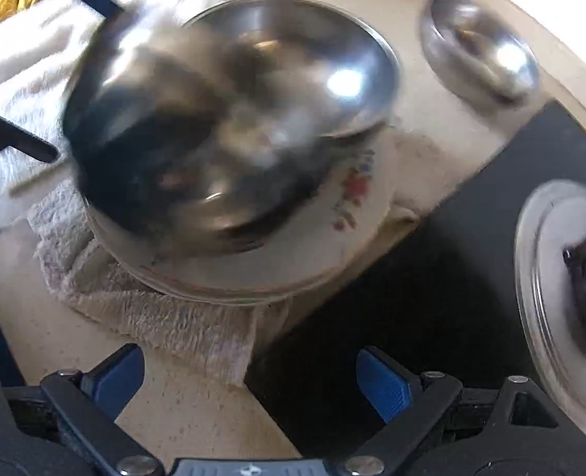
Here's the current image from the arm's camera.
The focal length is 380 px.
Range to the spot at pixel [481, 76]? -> Roughly 0.271 m.
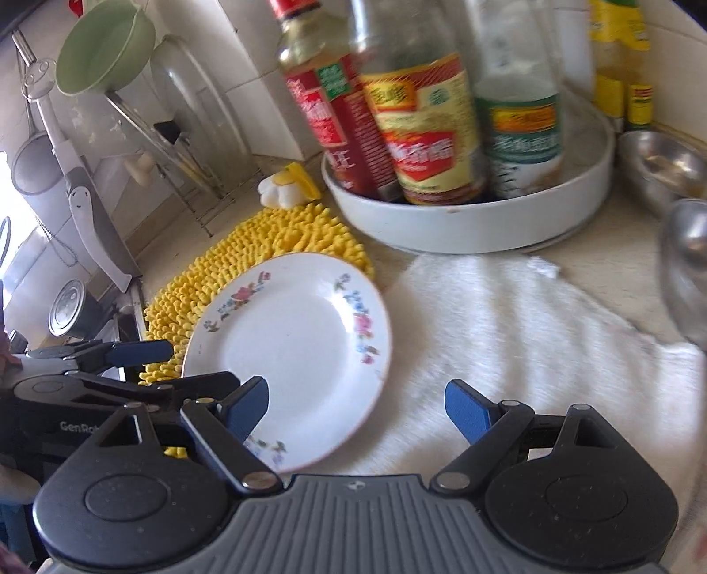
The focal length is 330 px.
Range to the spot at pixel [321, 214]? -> Roughly 0.319 m.
